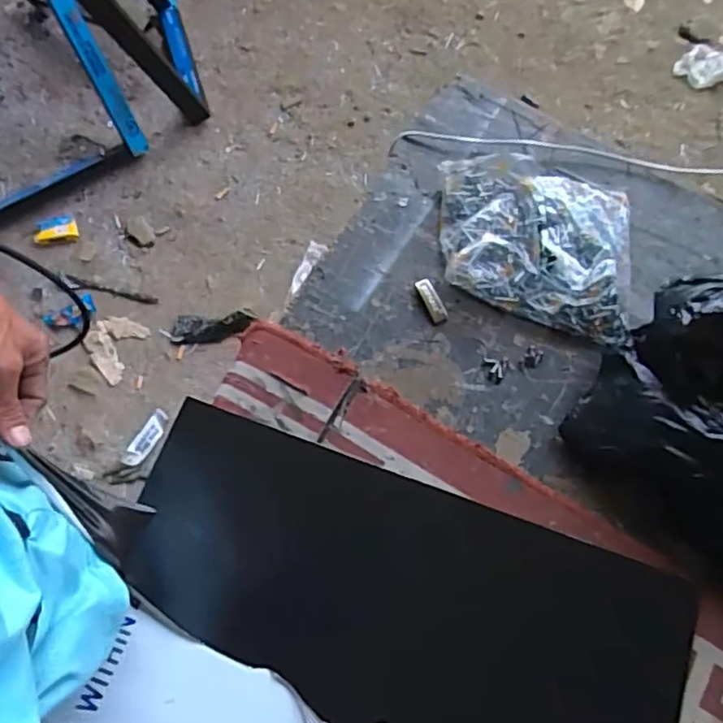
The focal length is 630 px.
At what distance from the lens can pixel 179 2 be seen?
1.690 m

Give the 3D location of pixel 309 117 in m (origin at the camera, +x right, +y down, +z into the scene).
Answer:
(-0.130, -0.607, 1.568)

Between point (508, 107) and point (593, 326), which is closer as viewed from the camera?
point (593, 326)

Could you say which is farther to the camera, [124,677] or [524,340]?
[524,340]

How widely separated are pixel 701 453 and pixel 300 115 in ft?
4.462

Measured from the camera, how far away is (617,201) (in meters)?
0.622

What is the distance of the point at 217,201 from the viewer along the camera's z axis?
1.483 metres

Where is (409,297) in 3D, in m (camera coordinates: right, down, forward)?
(0.046, -0.060, 0.595)

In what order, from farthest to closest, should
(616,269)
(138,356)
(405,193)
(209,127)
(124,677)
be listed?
1. (209,127)
2. (138,356)
3. (405,193)
4. (616,269)
5. (124,677)

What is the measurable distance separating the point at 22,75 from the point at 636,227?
1586mm

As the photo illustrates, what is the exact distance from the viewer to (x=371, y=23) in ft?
5.612

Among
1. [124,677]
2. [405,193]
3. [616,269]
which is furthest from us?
[405,193]

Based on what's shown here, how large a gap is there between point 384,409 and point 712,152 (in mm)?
1481

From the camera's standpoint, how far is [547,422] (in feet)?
1.844

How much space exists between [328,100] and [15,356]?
135.2 cm

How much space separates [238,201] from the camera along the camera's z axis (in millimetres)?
1489

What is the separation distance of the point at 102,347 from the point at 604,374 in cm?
109.2

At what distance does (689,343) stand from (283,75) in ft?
4.594

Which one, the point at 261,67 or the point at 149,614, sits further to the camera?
the point at 261,67

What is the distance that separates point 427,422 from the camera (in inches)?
21.76

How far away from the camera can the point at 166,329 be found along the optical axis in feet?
4.473

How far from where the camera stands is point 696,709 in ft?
1.588

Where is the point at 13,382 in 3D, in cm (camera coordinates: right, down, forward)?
(-23.0, 1.4, 41.7)
